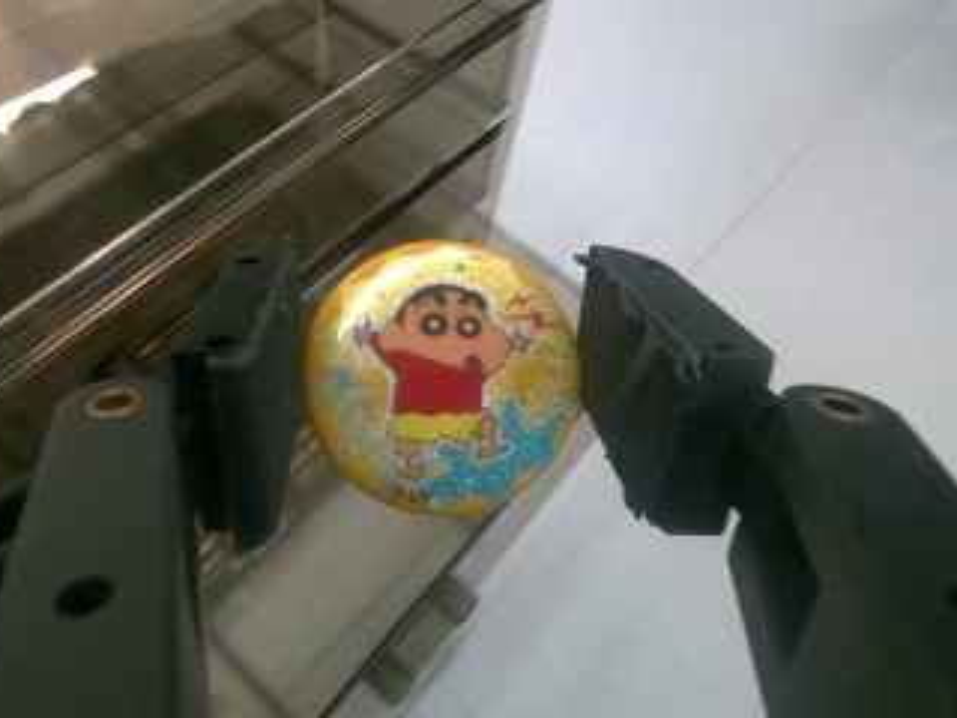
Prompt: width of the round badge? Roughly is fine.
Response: Roughly 4 centimeters.

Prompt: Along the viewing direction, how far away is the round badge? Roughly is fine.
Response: Roughly 9 centimeters.

